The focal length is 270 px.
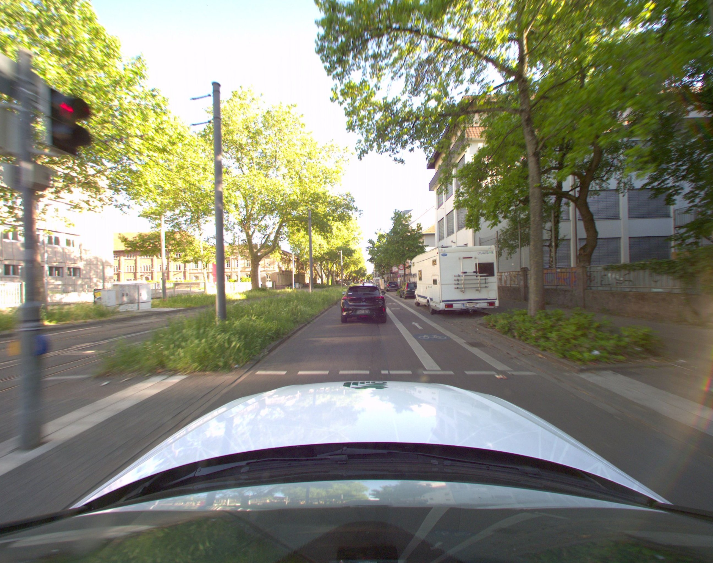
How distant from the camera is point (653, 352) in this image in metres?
5.10

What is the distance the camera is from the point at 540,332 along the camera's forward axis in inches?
238

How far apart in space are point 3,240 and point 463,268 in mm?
55405

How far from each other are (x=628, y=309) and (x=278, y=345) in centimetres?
1108

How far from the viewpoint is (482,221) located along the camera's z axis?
2086 centimetres

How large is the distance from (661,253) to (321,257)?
6482cm

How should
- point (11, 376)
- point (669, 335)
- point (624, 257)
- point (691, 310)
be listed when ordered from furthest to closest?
point (624, 257), point (691, 310), point (669, 335), point (11, 376)

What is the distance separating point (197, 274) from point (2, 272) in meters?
37.6

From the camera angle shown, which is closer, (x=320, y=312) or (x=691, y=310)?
(x=691, y=310)

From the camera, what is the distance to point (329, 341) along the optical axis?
7.15m

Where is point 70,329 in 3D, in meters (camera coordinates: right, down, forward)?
(-11.12, 1.86, 10.18)

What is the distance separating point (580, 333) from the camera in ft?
18.3

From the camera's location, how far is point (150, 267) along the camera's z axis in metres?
72.2

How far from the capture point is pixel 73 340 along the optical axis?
809 centimetres

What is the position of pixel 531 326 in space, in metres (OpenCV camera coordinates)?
(4.02, 1.09, 6.32)

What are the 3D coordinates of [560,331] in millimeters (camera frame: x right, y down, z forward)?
(4065, 1039, 5449)

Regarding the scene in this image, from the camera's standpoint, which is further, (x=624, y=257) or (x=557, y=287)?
(x=624, y=257)

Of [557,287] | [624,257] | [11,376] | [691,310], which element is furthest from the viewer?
[624,257]

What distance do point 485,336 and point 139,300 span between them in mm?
18391

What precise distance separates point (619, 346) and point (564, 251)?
65.6 ft

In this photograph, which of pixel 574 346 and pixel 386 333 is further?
pixel 386 333

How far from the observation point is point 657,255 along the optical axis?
68.0 ft

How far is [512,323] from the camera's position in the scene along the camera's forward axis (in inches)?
267
